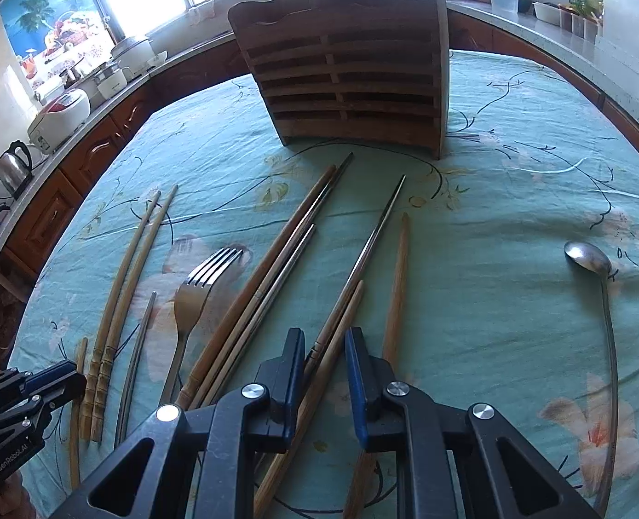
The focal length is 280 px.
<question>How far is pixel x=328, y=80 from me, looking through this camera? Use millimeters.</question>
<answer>approx. 163 millimeters</answer>
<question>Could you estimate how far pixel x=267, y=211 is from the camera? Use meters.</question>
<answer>approx. 0.18 meters</answer>
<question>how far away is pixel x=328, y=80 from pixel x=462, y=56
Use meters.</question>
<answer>approx. 0.30 meters</answer>
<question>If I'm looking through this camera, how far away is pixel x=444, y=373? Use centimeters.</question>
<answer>approx. 10 centimeters</answer>
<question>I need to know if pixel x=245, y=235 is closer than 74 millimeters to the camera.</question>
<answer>no</answer>
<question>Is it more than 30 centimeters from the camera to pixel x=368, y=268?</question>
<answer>no</answer>
